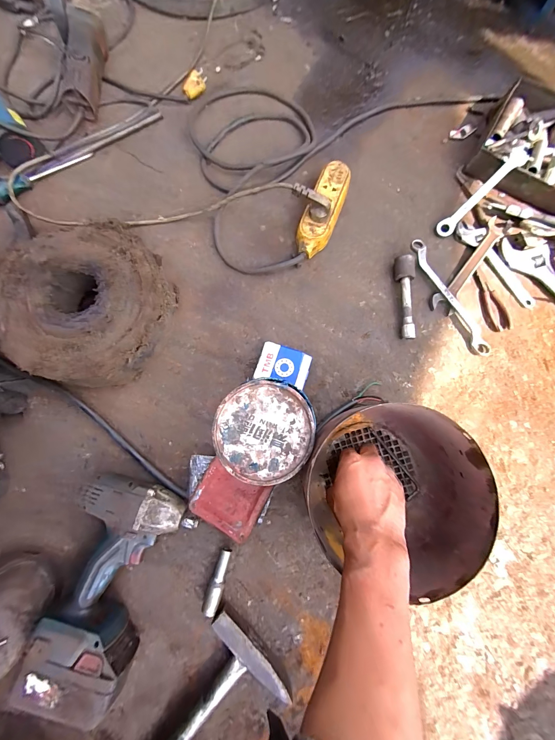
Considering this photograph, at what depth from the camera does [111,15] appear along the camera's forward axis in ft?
2.152

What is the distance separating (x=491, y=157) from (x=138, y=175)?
65.0 cm

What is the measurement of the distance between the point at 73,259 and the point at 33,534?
1.338 ft

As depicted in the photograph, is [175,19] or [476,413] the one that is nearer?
[476,413]

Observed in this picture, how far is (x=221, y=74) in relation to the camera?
601mm

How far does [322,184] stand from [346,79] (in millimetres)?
301

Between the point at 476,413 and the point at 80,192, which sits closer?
the point at 476,413

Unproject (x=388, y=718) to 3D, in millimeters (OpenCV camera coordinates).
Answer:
(76, 237, 197)

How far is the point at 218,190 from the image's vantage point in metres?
0.539

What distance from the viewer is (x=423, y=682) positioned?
1.273 ft

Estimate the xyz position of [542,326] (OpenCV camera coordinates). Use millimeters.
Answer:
(461, -76, 496)

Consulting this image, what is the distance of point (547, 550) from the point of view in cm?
42.4

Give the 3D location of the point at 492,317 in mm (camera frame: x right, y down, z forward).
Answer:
(375, -92, 498)

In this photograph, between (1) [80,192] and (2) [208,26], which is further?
(2) [208,26]

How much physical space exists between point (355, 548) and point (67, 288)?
1.752ft

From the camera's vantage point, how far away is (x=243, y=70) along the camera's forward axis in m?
0.599

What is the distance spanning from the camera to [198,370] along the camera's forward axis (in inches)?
18.61

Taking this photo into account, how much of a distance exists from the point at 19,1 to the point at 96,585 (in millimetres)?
1205

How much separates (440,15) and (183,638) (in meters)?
1.264

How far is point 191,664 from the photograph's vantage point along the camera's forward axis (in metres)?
0.385

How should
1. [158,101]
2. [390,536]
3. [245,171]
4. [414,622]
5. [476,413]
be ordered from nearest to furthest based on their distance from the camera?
1. [390,536]
2. [414,622]
3. [476,413]
4. [245,171]
5. [158,101]

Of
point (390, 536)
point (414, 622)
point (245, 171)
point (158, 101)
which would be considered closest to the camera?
point (390, 536)

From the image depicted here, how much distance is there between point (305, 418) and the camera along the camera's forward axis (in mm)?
364
